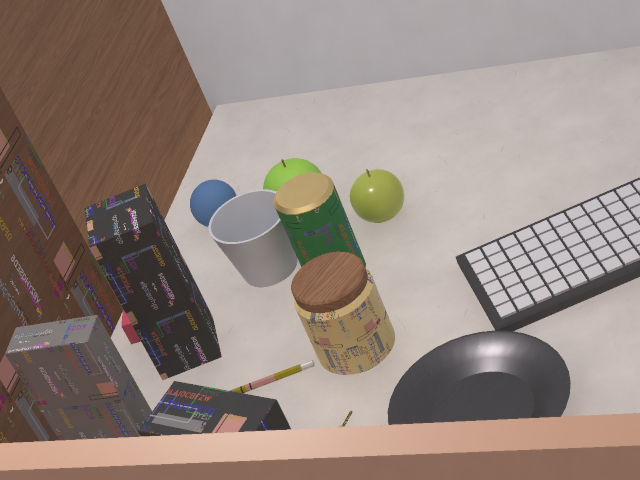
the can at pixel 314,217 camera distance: 153 cm
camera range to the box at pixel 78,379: 144 cm
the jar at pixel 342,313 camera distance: 144 cm
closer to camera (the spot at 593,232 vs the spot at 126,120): The spot at 593,232
